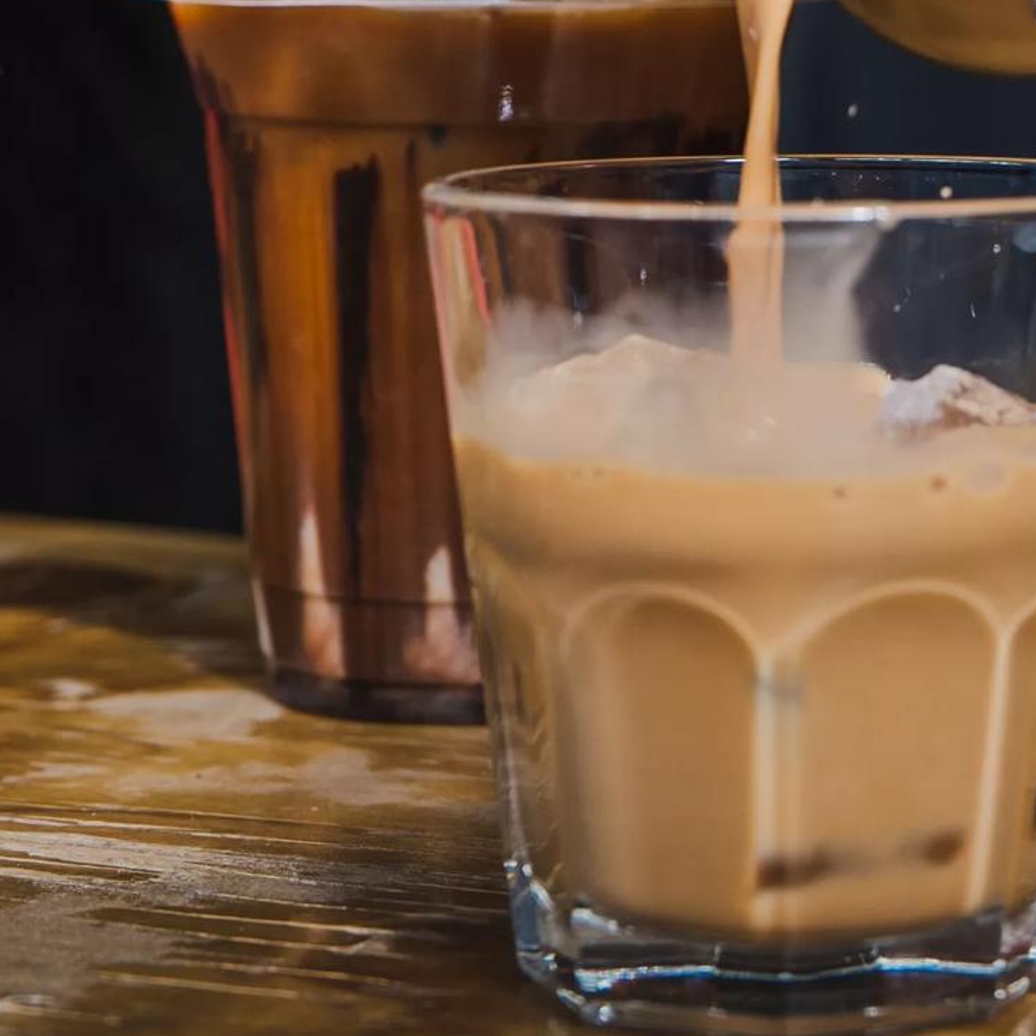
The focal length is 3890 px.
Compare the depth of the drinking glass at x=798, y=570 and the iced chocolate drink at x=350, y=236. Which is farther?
iced chocolate drink

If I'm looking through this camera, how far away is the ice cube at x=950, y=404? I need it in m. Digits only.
0.448

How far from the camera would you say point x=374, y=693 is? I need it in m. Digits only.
0.567

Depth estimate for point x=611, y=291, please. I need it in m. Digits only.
0.449

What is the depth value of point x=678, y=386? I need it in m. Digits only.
0.447

